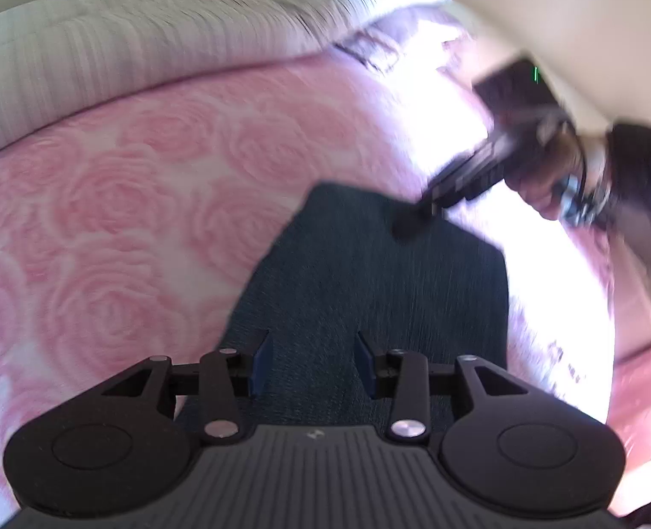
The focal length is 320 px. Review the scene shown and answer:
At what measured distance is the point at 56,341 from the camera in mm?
179

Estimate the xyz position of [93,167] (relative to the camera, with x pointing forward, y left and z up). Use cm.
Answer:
(27.5, 26.1, 11.0)

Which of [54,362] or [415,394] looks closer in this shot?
[415,394]

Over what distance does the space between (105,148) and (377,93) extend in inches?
20.67

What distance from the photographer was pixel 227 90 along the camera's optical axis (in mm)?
433

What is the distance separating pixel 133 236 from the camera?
9.99 inches

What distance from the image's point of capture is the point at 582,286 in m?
0.473

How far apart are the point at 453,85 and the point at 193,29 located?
84.2cm

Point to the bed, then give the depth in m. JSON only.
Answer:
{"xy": [129, 193], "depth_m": 0.277}

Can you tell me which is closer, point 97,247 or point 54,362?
point 54,362

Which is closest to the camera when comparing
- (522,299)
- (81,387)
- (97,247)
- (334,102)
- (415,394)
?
(415,394)

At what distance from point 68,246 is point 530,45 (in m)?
1.379

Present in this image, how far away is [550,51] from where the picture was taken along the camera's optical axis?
735 mm

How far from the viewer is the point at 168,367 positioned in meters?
0.085

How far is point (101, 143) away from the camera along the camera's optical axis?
0.295m

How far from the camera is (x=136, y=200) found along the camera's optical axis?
0.902 feet

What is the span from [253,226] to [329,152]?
17.8cm

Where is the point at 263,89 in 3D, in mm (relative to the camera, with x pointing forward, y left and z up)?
(464, 101, 291)
